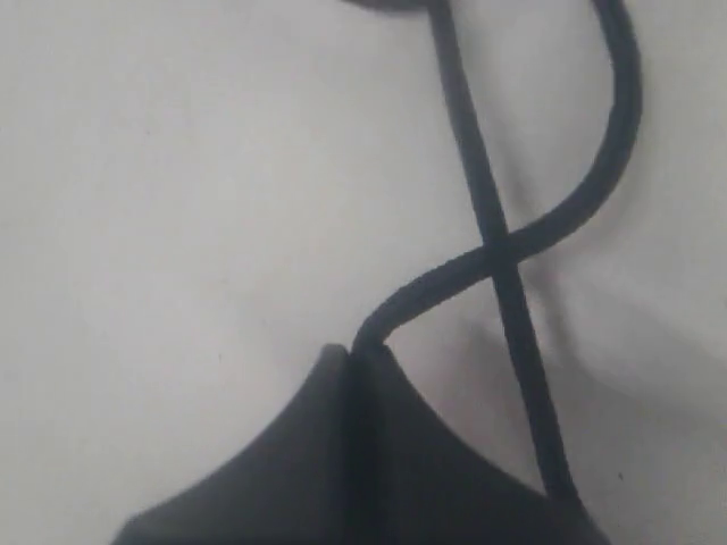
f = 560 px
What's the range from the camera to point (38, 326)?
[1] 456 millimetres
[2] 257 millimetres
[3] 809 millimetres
[2] 257 millimetres
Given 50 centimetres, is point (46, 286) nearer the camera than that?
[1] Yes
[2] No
[1] Yes
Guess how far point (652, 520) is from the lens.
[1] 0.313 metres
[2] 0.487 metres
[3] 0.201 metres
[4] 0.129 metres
[4] 0.129 metres
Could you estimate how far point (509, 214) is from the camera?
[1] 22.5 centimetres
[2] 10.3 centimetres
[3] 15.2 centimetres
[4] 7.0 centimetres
[3] 15.2 centimetres
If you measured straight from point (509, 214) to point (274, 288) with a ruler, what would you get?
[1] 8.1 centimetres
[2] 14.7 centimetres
[1] 8.1 centimetres
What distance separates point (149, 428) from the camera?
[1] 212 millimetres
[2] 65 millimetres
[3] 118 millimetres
[1] 212 millimetres
